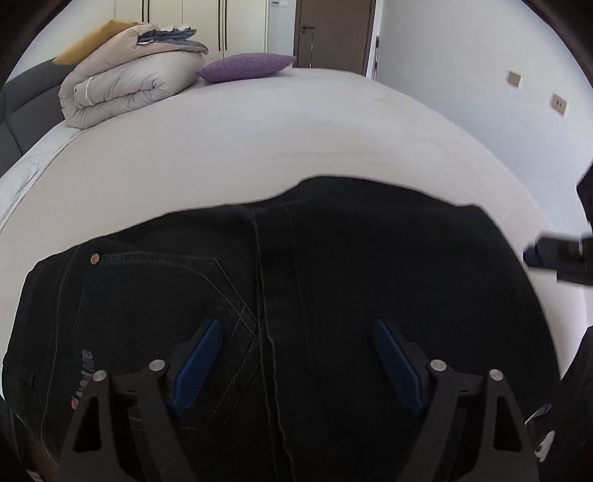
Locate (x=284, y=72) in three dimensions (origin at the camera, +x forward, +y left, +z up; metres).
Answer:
(0.793, 0.048, 0.846)

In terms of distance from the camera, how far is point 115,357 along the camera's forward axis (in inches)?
3.31

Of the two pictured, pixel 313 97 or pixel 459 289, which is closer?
pixel 459 289

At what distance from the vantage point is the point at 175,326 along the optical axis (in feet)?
0.329

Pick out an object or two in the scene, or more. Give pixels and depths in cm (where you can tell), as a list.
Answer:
- copper rivet (95,258)
- white bed (296,141): 25.7 cm
- folded grey-beige duvet (125,88)
- purple cushion (246,66): 62.1 cm
- brown door (333,33)

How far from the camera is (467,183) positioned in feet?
0.706

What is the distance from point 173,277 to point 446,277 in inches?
6.53

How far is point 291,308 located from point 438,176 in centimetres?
23.4

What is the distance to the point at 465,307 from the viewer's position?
10.8 centimetres

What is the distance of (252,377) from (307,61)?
2.657 m

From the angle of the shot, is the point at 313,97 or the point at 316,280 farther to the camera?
the point at 313,97

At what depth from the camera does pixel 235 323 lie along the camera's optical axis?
105mm

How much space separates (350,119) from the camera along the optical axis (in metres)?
0.322

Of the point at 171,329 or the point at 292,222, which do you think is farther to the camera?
the point at 292,222

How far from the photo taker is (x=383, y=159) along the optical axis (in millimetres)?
233

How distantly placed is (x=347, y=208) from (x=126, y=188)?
0.241 meters

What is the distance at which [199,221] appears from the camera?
14.4 centimetres

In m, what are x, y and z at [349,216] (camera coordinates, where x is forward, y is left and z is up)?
(0.146, -0.036, 0.027)
